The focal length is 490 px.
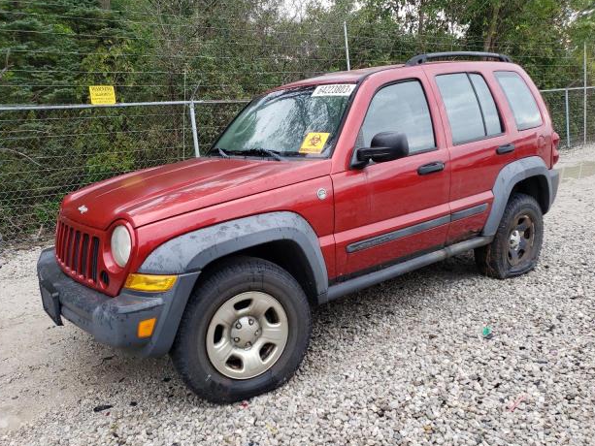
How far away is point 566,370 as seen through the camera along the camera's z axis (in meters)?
2.88

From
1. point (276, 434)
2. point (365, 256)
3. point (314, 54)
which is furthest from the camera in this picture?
point (314, 54)

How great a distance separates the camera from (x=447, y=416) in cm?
253

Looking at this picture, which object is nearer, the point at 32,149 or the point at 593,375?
the point at 593,375

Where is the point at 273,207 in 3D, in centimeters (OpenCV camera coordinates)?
(-14, -9, 279)

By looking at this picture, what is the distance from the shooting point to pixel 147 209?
2511 millimetres

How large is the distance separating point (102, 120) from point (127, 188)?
4.62 metres

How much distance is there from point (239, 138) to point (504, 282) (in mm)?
2603

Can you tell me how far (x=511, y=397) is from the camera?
2.66 meters

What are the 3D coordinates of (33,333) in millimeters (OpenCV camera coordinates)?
(-2099, 876, 3893)

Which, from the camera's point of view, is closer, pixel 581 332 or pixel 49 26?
pixel 581 332

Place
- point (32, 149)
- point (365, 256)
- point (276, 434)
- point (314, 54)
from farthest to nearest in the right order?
point (314, 54) > point (32, 149) > point (365, 256) > point (276, 434)

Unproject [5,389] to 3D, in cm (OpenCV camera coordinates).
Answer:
(-185, 105, 309)

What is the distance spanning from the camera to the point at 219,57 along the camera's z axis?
8.86 meters

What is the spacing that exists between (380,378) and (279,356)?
0.63 metres

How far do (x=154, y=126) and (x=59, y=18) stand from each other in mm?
3116

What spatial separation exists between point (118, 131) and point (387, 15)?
840cm

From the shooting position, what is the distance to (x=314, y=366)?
122 inches

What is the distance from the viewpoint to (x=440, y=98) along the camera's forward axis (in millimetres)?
3698

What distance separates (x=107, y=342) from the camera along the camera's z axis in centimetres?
243

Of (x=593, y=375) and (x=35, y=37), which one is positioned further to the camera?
(x=35, y=37)

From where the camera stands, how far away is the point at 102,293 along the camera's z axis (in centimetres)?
261

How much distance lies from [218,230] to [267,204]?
13.3 inches
